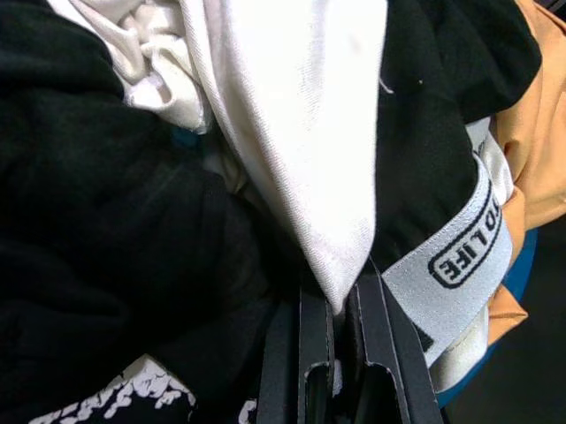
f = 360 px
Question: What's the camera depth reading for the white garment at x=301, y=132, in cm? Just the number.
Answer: 7.9

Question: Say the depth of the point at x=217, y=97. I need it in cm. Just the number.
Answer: 8.3

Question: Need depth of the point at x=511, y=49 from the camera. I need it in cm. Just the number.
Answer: 12.2

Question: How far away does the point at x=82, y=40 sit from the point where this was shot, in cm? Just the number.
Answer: 7.6

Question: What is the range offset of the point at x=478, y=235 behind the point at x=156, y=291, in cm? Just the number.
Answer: 2.3

